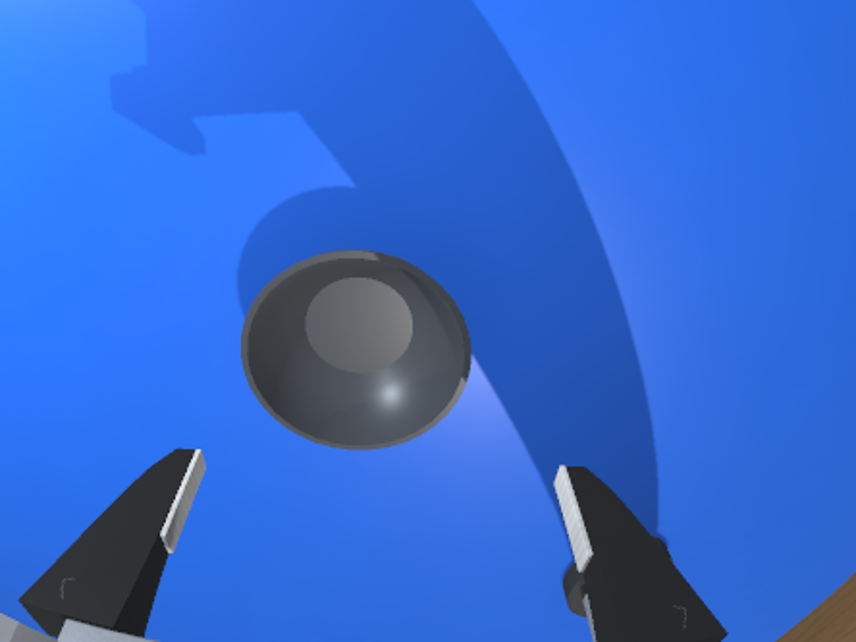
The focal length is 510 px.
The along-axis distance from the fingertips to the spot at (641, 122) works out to 0.129m.
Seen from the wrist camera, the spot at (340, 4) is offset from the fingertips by 0.021m to the left.
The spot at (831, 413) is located 0.366m from the end effector's fingertips.
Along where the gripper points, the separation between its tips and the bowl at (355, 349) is 0.120m.
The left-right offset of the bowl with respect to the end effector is 0.016m to the left.
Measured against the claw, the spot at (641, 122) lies right.
